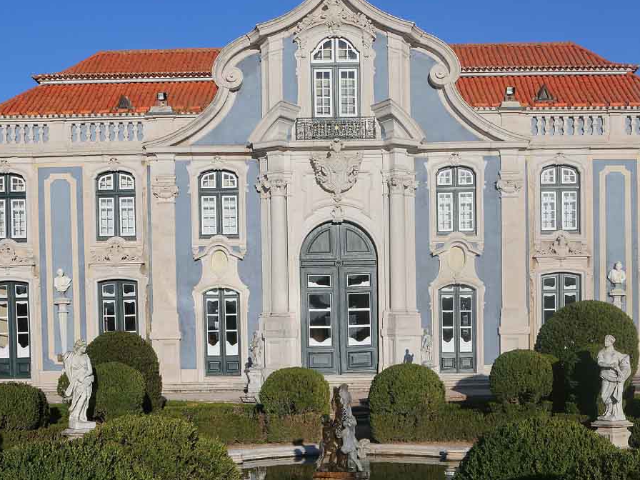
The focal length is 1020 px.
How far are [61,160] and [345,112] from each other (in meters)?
8.47

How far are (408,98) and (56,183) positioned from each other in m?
10.6

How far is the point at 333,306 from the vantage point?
1178 inches

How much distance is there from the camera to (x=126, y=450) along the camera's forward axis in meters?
12.7

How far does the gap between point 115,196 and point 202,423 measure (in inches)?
432

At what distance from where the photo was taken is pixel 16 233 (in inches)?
1201

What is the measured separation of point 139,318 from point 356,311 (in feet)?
21.0

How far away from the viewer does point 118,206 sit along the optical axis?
30463mm

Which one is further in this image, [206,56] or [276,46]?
[206,56]

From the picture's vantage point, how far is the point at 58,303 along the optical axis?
2941 centimetres

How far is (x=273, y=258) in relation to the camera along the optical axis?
2936 centimetres

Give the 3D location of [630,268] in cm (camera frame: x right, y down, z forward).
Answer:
(915, 83, 3002)

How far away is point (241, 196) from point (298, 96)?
3352 mm

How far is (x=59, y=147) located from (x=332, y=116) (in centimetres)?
806

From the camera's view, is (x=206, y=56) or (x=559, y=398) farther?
(x=206, y=56)

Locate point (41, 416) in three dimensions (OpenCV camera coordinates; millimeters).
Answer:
(-5716, 3619, 21174)

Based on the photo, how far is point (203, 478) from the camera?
516 inches

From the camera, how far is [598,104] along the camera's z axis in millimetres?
29928

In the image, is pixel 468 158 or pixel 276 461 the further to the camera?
pixel 468 158

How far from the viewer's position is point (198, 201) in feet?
99.0

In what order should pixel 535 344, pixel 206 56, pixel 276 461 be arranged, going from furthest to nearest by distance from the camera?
pixel 206 56
pixel 535 344
pixel 276 461

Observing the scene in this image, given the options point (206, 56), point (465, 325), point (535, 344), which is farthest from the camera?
point (206, 56)

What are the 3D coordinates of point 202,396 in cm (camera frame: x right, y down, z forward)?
(-329, 438, 2879)
